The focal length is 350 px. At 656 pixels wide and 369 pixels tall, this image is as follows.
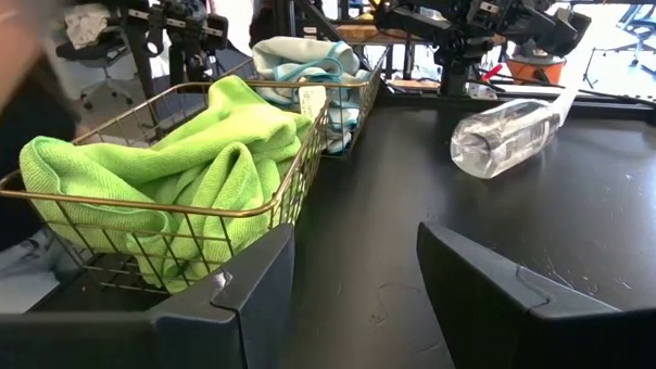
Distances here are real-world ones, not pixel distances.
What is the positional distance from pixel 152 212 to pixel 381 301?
0.202 m

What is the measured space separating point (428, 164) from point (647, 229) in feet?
0.850

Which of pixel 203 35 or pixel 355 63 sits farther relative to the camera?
pixel 203 35

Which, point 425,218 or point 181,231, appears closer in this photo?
point 181,231

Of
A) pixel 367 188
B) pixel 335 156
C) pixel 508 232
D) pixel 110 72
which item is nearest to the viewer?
pixel 508 232

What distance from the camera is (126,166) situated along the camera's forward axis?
0.949 feet

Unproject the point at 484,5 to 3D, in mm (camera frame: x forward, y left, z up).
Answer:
(510, -231, 263)

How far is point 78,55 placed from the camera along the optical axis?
11.464 feet

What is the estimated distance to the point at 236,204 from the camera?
28.2 centimetres

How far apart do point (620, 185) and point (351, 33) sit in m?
1.523

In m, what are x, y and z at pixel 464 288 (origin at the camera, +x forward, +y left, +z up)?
(0.079, -0.031, -0.023)

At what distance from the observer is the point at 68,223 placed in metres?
0.251

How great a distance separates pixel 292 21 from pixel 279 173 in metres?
0.495

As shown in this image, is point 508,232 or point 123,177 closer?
point 123,177

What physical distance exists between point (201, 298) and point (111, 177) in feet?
0.827

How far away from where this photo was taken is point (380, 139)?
1.977ft

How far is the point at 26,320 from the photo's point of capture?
3.3 centimetres

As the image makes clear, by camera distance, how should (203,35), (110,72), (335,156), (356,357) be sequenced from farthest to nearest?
(110,72)
(203,35)
(335,156)
(356,357)

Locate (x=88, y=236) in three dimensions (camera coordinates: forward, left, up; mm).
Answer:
(263, 179, -39)

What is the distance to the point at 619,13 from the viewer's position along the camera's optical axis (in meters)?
3.774

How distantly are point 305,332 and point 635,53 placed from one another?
195.84 inches

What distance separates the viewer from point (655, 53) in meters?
3.597

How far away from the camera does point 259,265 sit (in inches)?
2.95
